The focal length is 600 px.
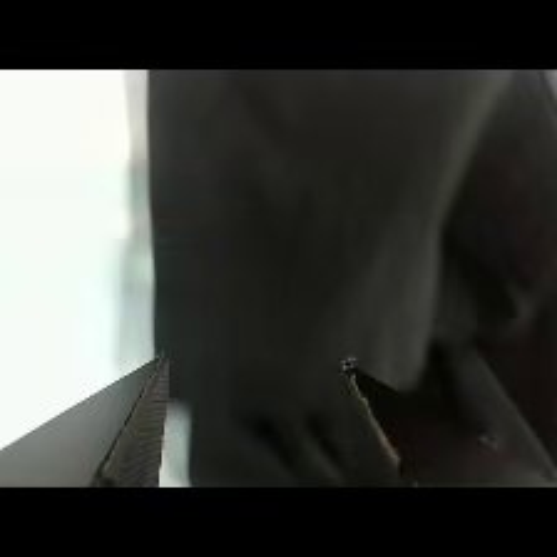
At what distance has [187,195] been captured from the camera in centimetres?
21.4

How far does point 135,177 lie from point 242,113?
0.170 ft

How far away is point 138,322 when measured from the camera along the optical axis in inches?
8.31

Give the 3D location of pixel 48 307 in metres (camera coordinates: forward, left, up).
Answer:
(0.186, 0.066, -0.006)

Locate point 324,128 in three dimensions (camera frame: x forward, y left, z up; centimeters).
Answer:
(25.4, -2.7, 6.8)

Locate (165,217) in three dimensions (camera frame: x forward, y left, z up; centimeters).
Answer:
(21.0, 3.3, 2.5)

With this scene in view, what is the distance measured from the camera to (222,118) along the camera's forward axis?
0.217m

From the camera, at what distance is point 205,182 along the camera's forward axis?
0.219m

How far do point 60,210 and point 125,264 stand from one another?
0.030m

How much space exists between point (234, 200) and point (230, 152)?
0.061ft

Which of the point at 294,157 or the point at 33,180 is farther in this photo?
the point at 294,157

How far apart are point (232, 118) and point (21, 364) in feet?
0.371

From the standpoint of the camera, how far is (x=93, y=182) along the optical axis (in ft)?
0.614

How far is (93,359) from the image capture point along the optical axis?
0.659 ft

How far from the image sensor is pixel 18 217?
0.174 m

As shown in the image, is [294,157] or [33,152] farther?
[294,157]

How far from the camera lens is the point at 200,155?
8.43 inches

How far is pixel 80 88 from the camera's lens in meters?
0.177
